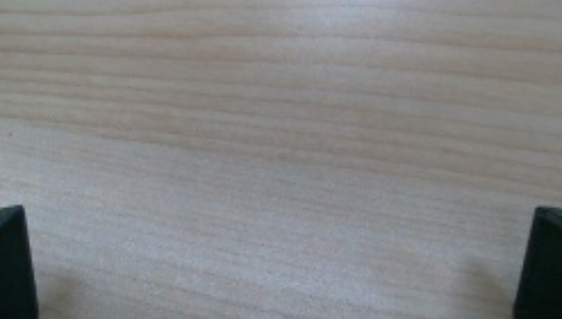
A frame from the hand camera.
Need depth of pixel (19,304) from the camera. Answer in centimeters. about 7.4 centimeters
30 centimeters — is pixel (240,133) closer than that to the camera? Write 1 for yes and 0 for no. 1
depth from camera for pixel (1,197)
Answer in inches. about 4.1 inches
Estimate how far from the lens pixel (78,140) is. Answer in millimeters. about 112 millimeters
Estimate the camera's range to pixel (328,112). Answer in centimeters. about 12.2 centimeters
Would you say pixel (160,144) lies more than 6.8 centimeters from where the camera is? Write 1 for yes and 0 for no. 1
